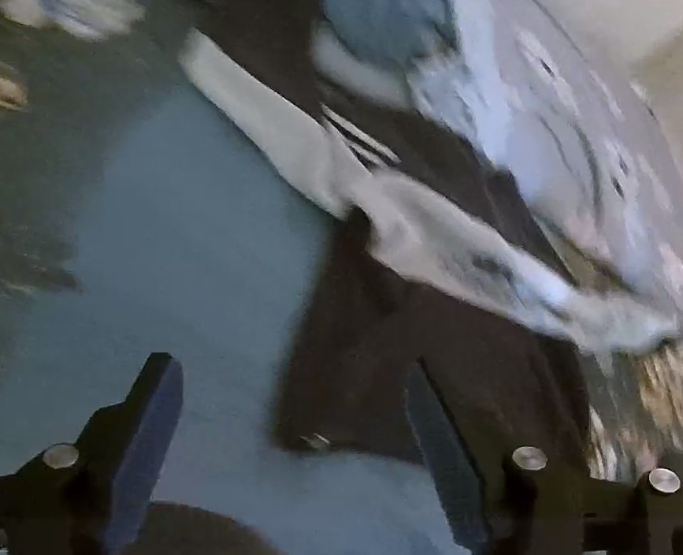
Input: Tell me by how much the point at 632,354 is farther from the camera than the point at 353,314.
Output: 31.6 centimetres
